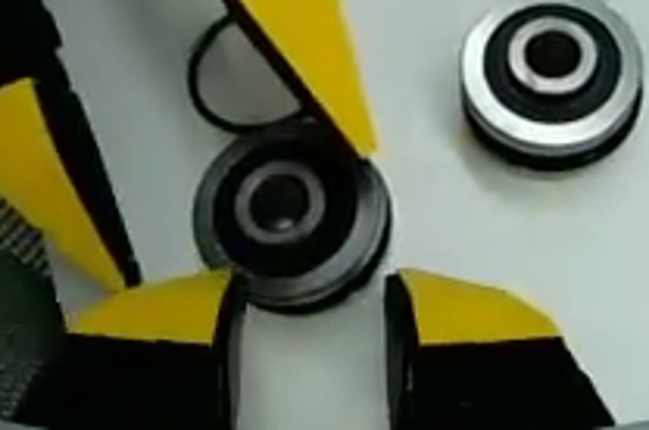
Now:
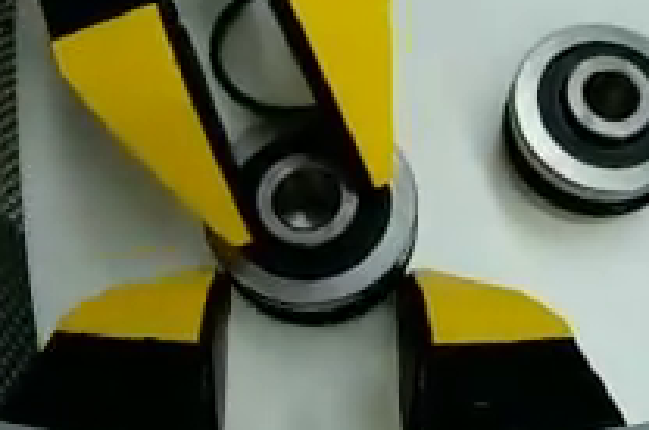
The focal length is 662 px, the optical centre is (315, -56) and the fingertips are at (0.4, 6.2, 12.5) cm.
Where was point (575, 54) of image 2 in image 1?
[515, 21]
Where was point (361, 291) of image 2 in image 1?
[341, 278]
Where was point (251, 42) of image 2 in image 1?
[221, 63]
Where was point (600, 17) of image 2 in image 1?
out of view
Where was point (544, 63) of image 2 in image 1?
[488, 34]
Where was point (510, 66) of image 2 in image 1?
[457, 40]
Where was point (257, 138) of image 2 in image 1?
[234, 153]
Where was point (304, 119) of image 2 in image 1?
[273, 130]
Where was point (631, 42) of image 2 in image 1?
out of view
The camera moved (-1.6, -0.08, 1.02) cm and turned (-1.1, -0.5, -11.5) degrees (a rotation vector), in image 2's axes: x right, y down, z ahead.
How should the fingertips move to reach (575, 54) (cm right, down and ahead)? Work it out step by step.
In image 1: (515, 21)
Lens distortion: too large to triangulate
Depth by eye: about 13.6 cm
Right of the camera: about 5.7 cm
Down from the camera: about 2.4 cm
Offset = (right, down, depth) - fingertips = (5.7, 2.4, 13.6) - (0.4, 6.2, 12.5) = (5.3, -3.8, 1.1) cm
Would the fingertips close on that exact spot? no
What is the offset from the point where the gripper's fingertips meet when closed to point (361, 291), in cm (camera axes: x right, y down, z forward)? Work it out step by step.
In image 1: (341, 278)
Lens distortion: too large to triangulate
Depth by eye: about 11.0 cm
Right of the camera: about 0.8 cm
Down from the camera: about 6.4 cm
Offset = (right, down, depth) - fingertips = (0.8, 6.4, 11.0) - (0.4, 6.2, 12.5) = (0.4, 0.2, -1.5) cm
Would the fingertips close on that exact spot? yes
